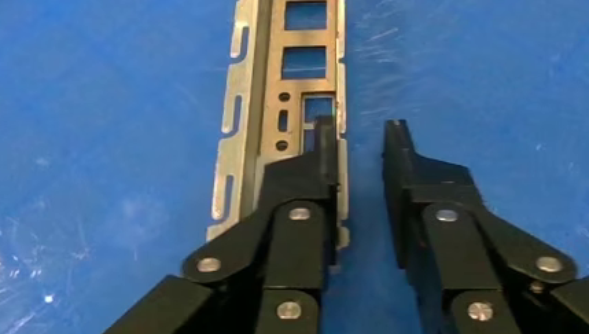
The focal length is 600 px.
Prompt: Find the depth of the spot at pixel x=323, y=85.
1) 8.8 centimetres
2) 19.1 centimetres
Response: 2

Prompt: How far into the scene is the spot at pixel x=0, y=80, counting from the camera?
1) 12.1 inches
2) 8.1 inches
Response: 2

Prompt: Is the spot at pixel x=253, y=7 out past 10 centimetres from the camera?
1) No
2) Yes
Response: 2

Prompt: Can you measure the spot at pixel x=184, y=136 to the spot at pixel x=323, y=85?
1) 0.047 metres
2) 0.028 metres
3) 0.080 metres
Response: 1

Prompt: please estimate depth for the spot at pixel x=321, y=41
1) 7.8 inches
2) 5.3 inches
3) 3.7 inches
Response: 1

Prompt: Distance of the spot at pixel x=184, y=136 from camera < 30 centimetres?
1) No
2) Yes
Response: 2

